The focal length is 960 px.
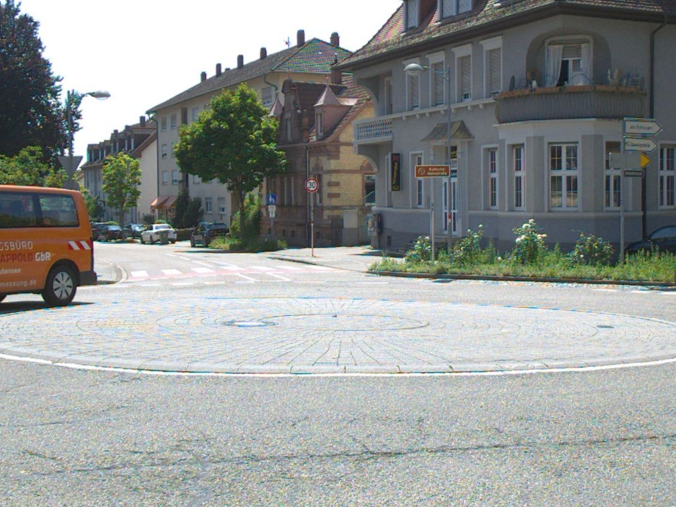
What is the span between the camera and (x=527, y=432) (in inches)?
253

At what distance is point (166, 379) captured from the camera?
8427mm

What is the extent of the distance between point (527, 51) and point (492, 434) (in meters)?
28.4

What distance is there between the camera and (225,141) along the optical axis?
54.7m

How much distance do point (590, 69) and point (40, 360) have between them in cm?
2691

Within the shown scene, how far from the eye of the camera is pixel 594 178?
102 feet

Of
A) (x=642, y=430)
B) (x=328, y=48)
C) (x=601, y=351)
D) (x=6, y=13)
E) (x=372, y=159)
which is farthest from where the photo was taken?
(x=328, y=48)

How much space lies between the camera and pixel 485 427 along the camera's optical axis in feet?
21.7

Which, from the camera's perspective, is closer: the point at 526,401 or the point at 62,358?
the point at 526,401

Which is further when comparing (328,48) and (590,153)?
(328,48)

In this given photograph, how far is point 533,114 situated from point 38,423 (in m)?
27.0

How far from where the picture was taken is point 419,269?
26043 mm

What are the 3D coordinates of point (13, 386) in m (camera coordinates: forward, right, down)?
(8.18, -2.73, 1.06)

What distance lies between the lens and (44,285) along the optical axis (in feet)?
52.4

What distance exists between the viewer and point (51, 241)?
1612 cm

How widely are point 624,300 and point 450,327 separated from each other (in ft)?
22.3

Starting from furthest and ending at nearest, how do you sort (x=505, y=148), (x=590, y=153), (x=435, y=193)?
1. (x=435, y=193)
2. (x=505, y=148)
3. (x=590, y=153)

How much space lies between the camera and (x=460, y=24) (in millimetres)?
36511

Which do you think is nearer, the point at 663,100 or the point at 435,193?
the point at 663,100

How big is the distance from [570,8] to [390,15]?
15.9m

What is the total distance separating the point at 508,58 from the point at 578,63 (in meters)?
2.46

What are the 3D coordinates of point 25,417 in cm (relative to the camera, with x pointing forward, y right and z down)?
(702, -225, 112)

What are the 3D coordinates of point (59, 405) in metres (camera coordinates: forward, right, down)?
(7.44, -2.13, 1.11)
